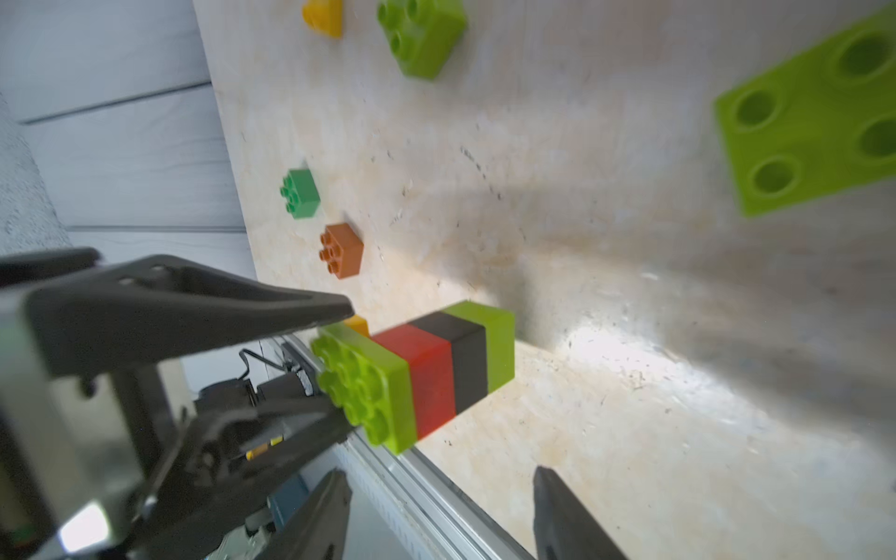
### How broad is the orange brick @ (343, 248)?
My estimate is 1.2 inches.

### I'd like the distance from the camera to the orange brick @ (343, 248).
Roughly 9.7 inches.

